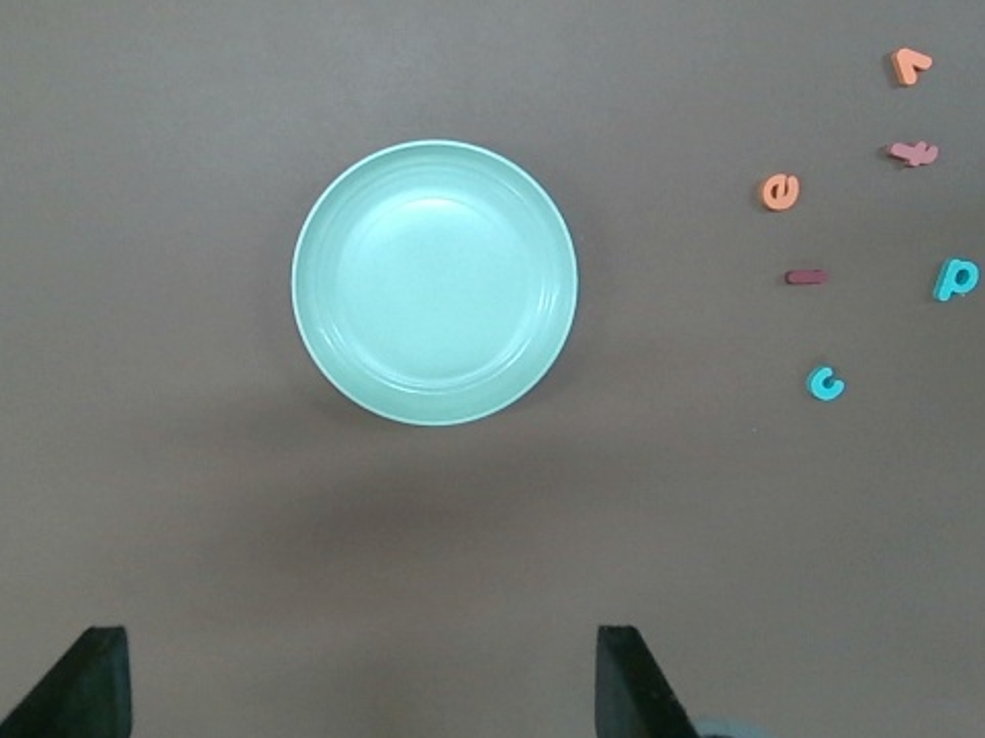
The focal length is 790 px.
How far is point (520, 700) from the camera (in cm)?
63.3
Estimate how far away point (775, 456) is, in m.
0.60
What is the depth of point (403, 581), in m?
0.61
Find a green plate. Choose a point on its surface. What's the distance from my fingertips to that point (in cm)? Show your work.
Where the fingertips would meet: pixel (365, 644), depth ≈ 16.4 cm
Green plate: pixel (434, 272), depth ≈ 56.5 cm
Forward = object depth − fingertip depth = 56.5 − 16.4 = 40.1 cm
Right of the fingertips ≈ 2.4 cm
Down from the fingertips ≈ -11.3 cm
Straight-line distance = √(forward² + right² + down²) = √(40.1² + 2.4² + (-11.3)²) = 41.7 cm
